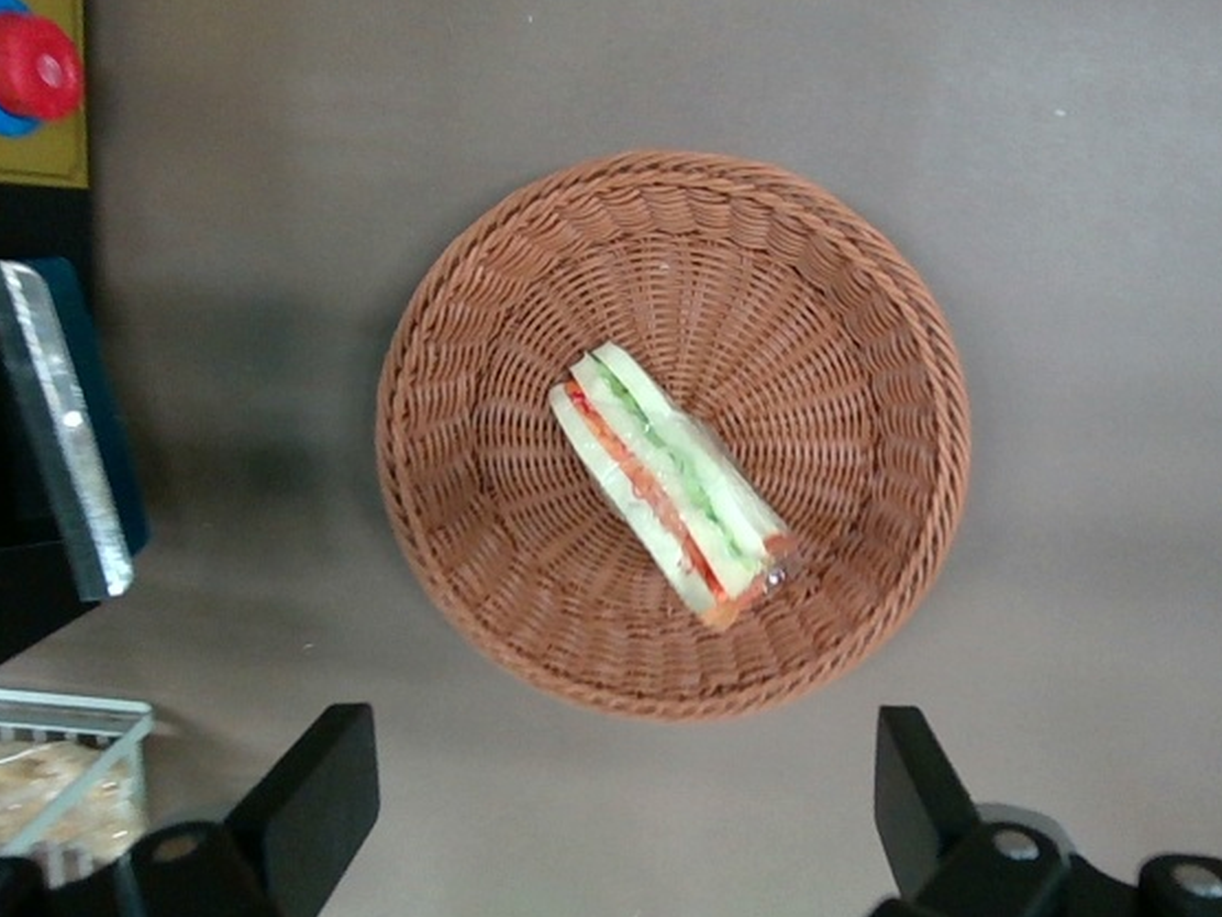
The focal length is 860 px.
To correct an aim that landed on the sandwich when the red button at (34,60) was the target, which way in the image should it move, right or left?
left
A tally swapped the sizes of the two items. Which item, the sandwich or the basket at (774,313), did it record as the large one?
the sandwich
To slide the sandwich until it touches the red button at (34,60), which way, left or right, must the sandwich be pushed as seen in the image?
left
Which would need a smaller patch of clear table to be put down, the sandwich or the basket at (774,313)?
the sandwich
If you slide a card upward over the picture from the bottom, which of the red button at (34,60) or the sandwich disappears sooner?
the sandwich
